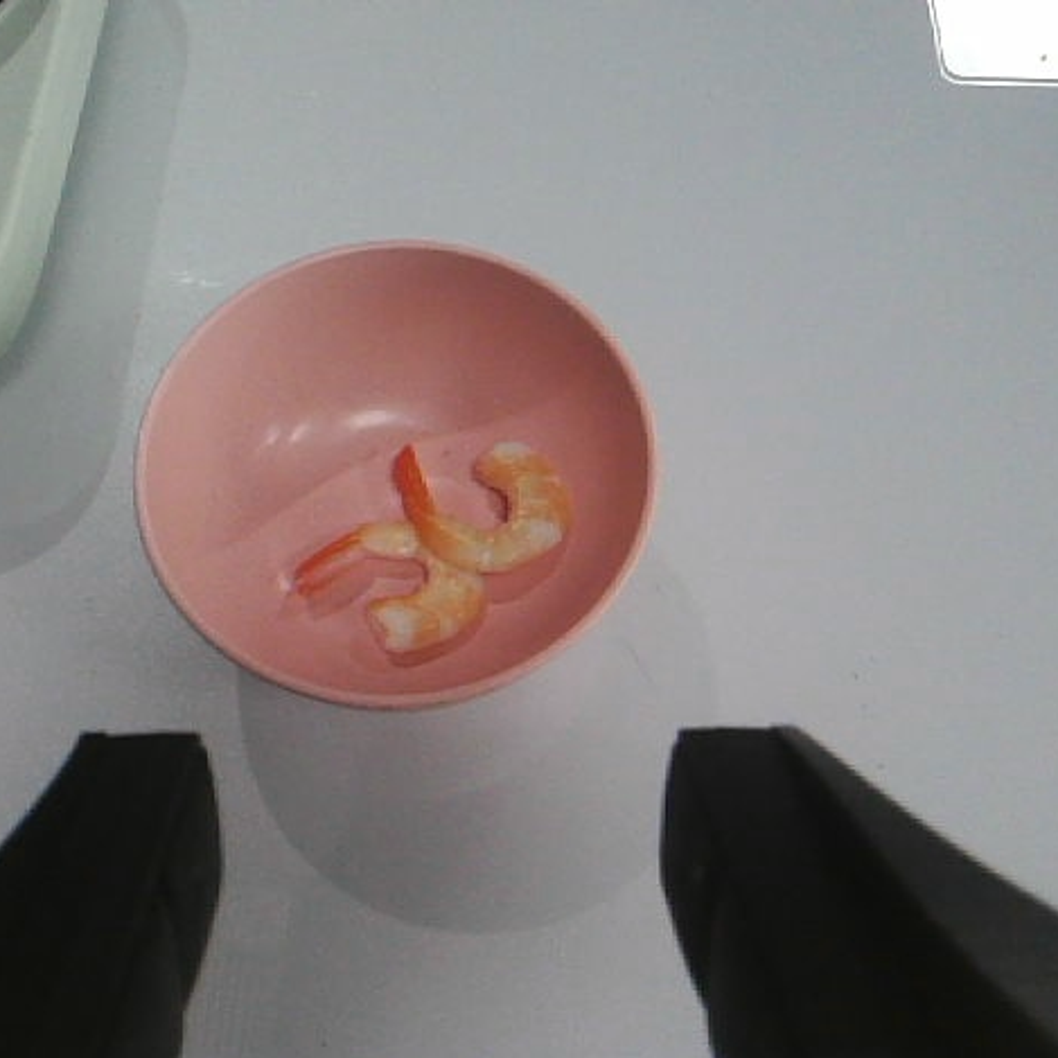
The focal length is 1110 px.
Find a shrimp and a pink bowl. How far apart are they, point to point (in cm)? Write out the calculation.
Shrimp: pixel (540, 501), depth ~ 32.1 cm
Pink bowl: pixel (364, 350), depth ~ 33.1 cm
Difference across the image ~ 6.9 cm
Depth difference = 33.1 - 32.1 = 1.0 cm
Straight-line distance = sqrt(difference across the image**2 + depth difference**2) = sqrt(6.9**2 + 1.0**2) = 7.0 cm
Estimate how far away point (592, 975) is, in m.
0.287
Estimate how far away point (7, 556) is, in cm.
34.2
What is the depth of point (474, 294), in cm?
31.8
